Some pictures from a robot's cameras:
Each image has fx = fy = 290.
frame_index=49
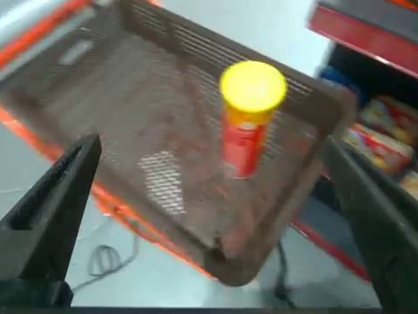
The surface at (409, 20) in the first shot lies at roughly 498 millimeters from the camera.
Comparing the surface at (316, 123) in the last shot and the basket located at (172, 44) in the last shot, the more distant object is the basket located at (172, 44) in the last shot.
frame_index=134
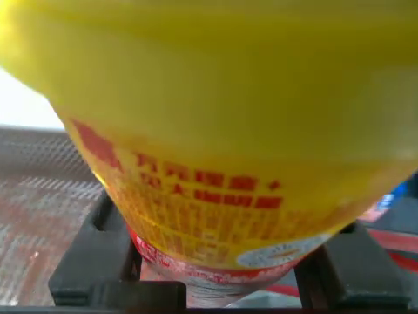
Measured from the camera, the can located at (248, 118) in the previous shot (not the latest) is 362 millimeters away.
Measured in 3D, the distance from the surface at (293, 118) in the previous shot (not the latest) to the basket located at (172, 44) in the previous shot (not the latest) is 311 millimeters.
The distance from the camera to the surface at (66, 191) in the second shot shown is 401 millimeters.
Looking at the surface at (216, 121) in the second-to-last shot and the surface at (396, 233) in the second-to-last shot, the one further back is the surface at (216, 121) in the second-to-last shot.
